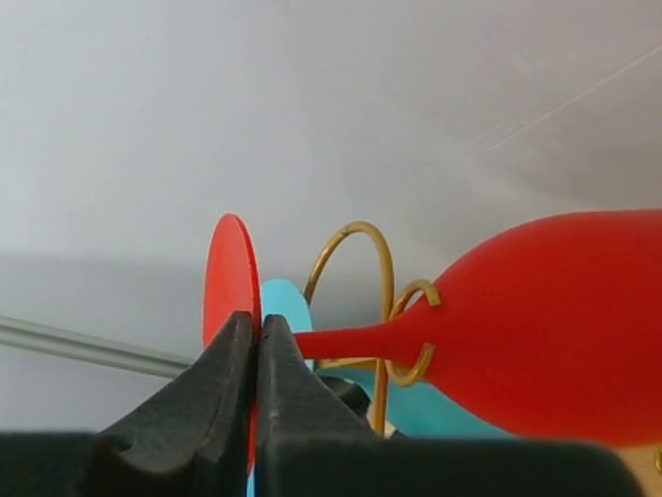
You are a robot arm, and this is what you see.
- how far between pixel [654, 61] and pixel [544, 63]
(in cm)
- It's about 4.6cm.
- How far does the camera sit from pixel [654, 61] (cm)?
- That's 28.4cm.
- From this vantage point, how far off is pixel [39, 0] (cm)?
- Maybe 27.9cm.
- Which is at a greater distance from the camera, pixel [262, 90] or pixel [518, 278]?
- Farther: pixel [262, 90]
- From this vantage point, how far off is pixel [544, 63] (cm)?
- Close to 29.0cm.
- camera distance: pixel [298, 116] less than pixel [294, 236]? (Y/N)
- Y
